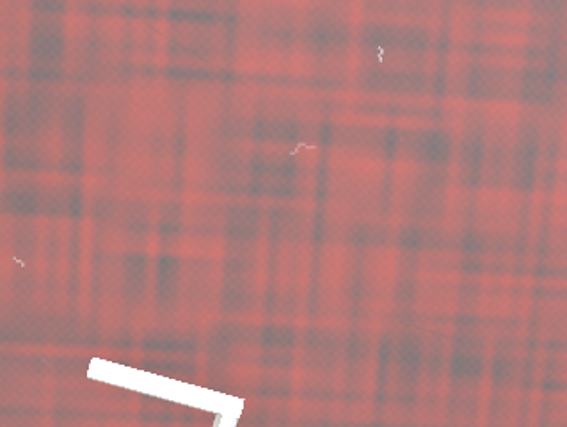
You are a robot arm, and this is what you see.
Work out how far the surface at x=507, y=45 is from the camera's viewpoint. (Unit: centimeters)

16.5 centimeters

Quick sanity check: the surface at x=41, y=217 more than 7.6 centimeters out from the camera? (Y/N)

Y

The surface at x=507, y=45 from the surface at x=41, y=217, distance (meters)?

0.098 meters

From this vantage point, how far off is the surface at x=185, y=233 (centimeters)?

16.8 centimeters

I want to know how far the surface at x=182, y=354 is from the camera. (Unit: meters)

0.171 meters

